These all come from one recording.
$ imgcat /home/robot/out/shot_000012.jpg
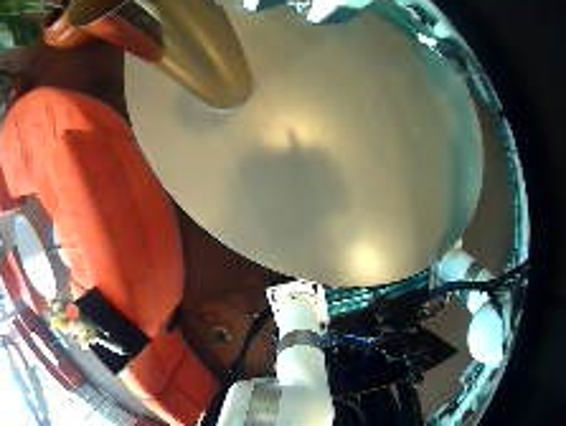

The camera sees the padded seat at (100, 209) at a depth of 47.5 centimeters.
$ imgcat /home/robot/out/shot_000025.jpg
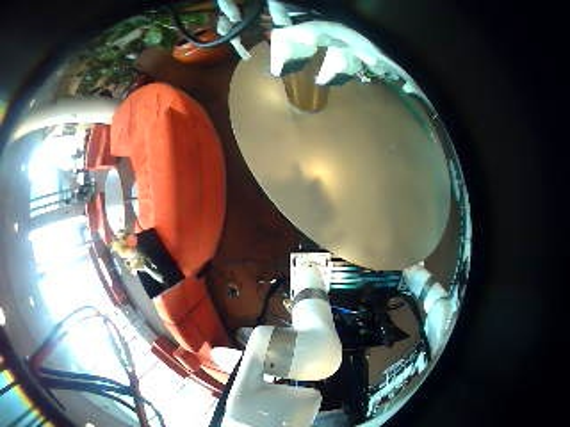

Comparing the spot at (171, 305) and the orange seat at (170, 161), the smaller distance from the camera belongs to the orange seat at (170, 161).
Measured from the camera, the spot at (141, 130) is 89.7 centimeters away.
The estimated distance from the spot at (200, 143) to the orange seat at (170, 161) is 29.5 centimeters.
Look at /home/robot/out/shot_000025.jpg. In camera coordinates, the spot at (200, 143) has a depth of 73.8 centimeters.
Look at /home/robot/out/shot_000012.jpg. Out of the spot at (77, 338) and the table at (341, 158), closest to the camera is the table at (341, 158).
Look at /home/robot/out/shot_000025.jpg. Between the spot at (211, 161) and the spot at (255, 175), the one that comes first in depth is the spot at (255, 175).
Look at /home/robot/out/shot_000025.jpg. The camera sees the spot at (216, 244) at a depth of 107.5 centimeters.
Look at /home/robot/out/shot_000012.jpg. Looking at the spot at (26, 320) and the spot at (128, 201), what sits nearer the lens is the spot at (128, 201).
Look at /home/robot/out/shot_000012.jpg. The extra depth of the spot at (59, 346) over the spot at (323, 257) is 83.4 centimeters.
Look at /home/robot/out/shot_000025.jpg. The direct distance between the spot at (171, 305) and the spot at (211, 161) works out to 122.3 centimeters.
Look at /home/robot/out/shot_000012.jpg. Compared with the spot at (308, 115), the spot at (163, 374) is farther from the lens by 50.6 centimeters.
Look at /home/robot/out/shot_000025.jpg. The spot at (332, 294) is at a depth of 38.0 centimeters.
